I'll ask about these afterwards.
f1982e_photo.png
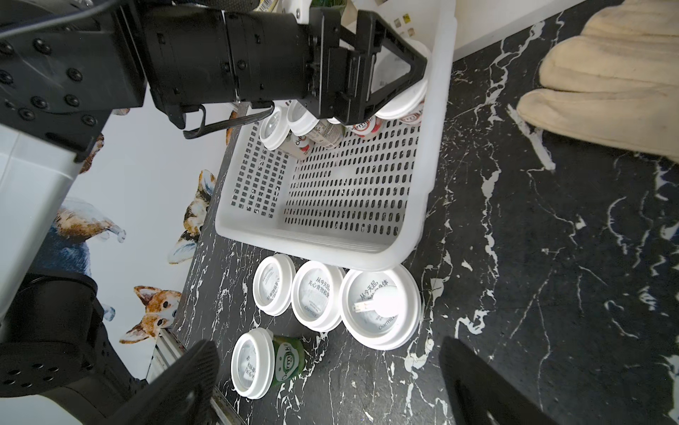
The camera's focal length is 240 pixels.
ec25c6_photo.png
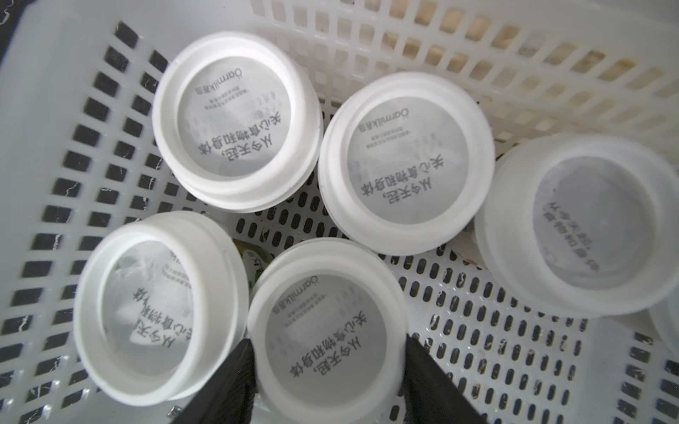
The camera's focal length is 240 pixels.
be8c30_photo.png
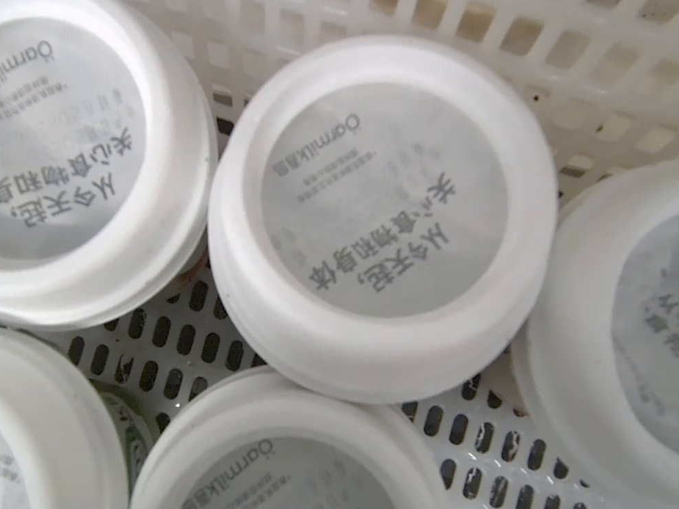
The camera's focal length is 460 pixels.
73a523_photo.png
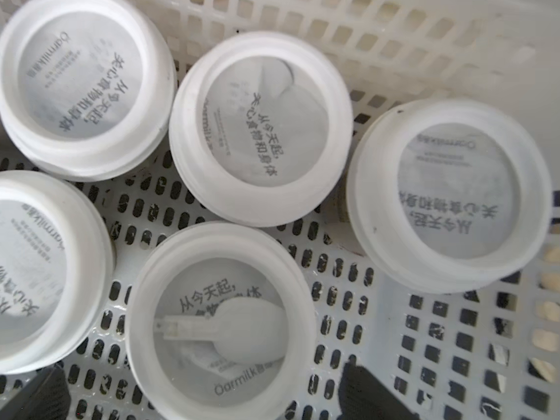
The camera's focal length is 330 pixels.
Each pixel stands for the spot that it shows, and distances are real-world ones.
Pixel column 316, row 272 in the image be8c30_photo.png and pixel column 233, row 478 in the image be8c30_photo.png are 41 mm apart.
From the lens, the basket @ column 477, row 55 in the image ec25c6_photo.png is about 102 mm away.
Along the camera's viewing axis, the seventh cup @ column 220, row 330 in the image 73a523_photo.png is 123 mm out.
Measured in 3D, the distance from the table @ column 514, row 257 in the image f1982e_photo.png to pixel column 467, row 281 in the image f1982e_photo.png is 44 mm.
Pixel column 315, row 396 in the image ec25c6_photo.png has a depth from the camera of 82 mm.
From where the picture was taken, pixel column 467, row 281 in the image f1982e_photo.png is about 230 mm away.
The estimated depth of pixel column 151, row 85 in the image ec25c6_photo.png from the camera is 114 mm.
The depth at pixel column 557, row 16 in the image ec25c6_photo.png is 84 mm.
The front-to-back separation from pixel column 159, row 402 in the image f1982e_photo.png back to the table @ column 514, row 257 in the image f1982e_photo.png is 150 mm.
